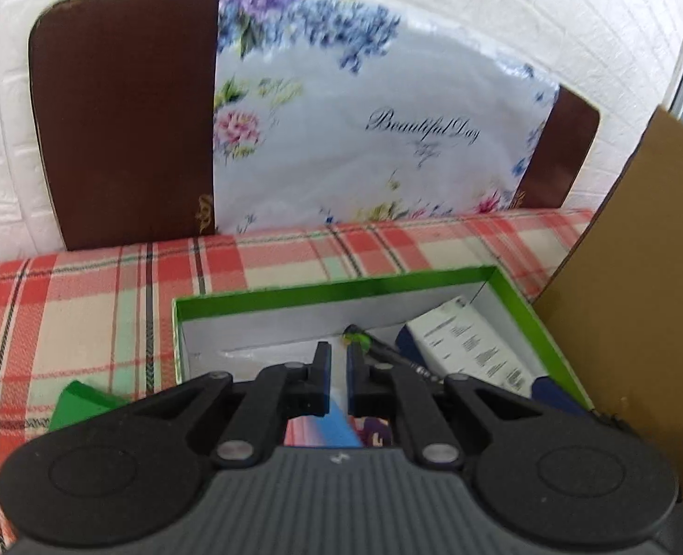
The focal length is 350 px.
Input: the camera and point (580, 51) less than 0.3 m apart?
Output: no
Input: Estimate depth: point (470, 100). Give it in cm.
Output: 35.5 cm
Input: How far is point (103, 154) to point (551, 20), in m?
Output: 0.578 m
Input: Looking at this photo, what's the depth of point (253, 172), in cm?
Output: 32.0 cm
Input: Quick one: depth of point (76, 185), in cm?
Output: 24.6 cm
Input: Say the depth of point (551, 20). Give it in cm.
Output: 32.2 cm
